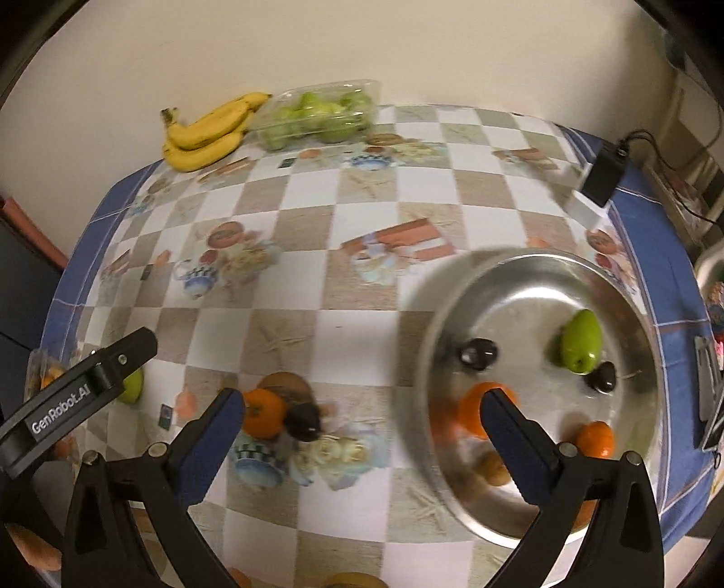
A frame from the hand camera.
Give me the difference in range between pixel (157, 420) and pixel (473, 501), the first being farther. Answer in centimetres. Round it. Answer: around 7 cm
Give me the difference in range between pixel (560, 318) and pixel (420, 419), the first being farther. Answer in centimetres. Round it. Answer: around 4 cm
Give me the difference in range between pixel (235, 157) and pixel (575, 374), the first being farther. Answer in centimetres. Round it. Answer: around 20 cm
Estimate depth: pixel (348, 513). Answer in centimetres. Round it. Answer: around 17 cm
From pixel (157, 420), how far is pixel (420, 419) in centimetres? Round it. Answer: around 25 cm
